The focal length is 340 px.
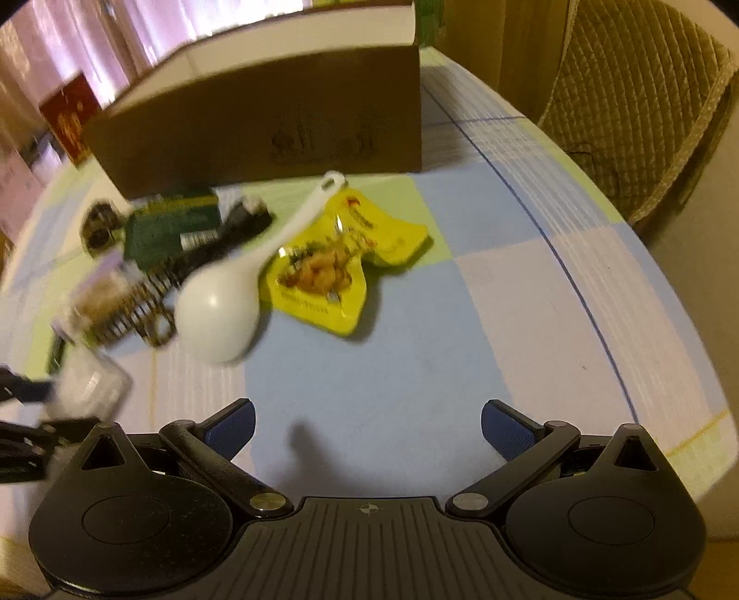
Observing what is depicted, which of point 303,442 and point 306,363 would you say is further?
point 306,363

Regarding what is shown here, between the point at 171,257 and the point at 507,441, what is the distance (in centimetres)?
25.1

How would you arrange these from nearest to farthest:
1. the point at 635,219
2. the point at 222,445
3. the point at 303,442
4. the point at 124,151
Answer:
the point at 222,445 < the point at 303,442 < the point at 124,151 < the point at 635,219

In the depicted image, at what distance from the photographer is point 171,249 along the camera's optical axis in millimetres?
234

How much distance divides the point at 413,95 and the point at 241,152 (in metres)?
0.150

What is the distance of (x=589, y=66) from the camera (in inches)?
18.73

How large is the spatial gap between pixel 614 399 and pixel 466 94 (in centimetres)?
35.8

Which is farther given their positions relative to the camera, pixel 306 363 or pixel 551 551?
pixel 306 363

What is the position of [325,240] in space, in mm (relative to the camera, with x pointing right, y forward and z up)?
(-29, 228, 53)

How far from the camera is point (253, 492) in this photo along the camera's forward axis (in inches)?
2.36

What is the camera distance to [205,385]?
0.644ft

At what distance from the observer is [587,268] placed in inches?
7.99

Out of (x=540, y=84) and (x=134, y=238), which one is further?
(x=540, y=84)

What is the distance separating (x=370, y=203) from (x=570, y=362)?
17.3 cm

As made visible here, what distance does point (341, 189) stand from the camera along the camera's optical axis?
0.805ft

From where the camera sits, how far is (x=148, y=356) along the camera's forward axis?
212mm

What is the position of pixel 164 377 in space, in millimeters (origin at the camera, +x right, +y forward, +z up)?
(-138, 202, -40)

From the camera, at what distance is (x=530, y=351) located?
0.598ft

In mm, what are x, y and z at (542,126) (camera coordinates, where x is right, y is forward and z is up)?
(451, 715, 502)

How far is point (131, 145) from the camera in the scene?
0.239m

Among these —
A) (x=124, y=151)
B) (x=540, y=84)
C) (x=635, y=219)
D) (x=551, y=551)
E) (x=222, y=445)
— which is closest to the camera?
(x=551, y=551)

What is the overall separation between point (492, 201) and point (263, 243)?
7.02 inches

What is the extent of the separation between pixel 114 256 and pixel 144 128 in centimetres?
12.4
